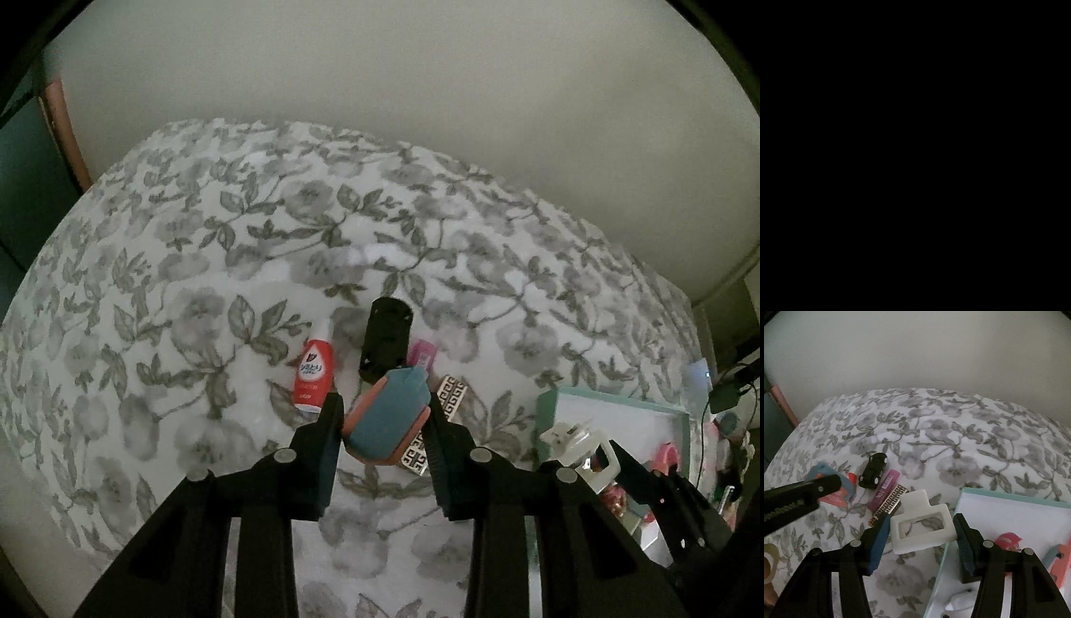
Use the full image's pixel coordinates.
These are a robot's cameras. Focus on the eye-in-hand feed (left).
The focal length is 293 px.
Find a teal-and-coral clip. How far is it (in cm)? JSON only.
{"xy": [385, 420], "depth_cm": 10.4}
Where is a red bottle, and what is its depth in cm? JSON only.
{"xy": [314, 376], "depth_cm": 20.7}
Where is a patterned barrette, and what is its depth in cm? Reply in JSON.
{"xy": [452, 398], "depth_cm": 21.6}
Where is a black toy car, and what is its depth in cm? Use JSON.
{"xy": [385, 339], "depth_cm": 22.0}
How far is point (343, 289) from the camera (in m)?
0.26
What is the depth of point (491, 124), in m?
0.35
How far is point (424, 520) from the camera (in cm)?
18.4
